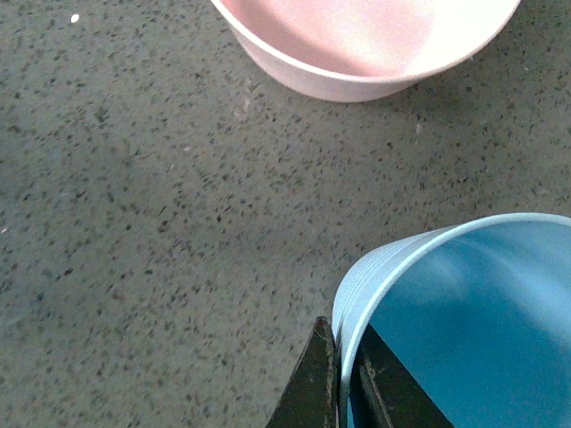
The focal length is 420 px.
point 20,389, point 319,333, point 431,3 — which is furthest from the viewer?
point 431,3

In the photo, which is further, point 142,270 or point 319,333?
point 142,270

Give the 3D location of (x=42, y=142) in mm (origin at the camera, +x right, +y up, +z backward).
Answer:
(-94, 28, -169)

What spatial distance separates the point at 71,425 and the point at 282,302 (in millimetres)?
89

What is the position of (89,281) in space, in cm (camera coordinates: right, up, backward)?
(-7.4, -2.6, -16.1)

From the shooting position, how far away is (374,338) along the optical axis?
8.7 cm

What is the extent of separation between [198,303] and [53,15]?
13.0 cm

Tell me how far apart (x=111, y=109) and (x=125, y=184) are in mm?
31

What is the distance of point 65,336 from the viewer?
0.158 m

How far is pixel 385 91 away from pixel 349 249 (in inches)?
2.44

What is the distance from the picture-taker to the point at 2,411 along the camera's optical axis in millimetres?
152

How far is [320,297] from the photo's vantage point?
166 mm

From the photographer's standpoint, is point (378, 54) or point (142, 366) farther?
point (378, 54)

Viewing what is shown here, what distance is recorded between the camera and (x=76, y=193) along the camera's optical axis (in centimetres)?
16.6

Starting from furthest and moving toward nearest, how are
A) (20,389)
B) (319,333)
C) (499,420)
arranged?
(20,389) → (499,420) → (319,333)

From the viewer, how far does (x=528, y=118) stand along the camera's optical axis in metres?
0.185

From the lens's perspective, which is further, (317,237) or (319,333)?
(317,237)

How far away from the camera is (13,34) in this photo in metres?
0.175

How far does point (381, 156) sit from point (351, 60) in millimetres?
42

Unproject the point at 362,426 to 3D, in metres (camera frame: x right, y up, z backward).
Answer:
(0.015, -0.041, -0.079)

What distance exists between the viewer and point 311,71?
132 mm

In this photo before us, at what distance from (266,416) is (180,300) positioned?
0.055 m

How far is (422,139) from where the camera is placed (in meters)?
0.179
